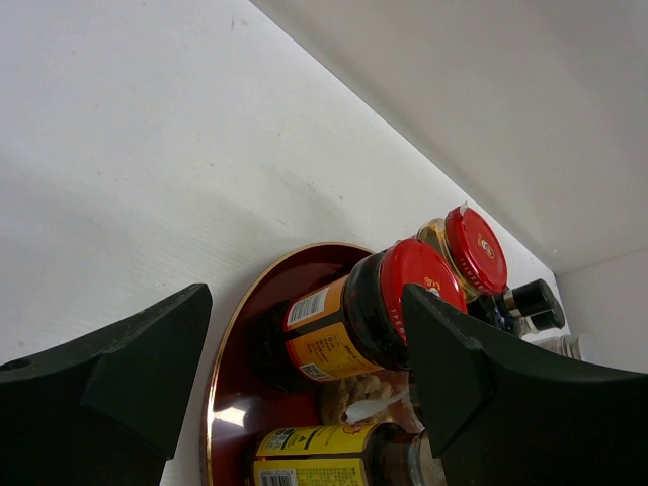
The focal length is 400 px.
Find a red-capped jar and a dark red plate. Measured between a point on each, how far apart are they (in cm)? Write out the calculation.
Red-capped jar: pixel (462, 237), depth ≈ 25.7 cm
Dark red plate: pixel (241, 409), depth ≈ 25.0 cm
Difference in the image plane ≈ 18.0 cm
Depth difference = 25.7 - 25.0 = 0.7 cm
Straight-line distance = sqrt(difference in the image plane^2 + depth difference^2) = sqrt(18.0^2 + 0.7^2) = 18.0 cm
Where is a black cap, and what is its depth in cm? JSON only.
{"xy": [550, 319], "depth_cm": 30.4}
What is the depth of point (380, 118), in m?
0.56
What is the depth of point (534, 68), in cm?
52.1
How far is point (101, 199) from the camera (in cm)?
25.0
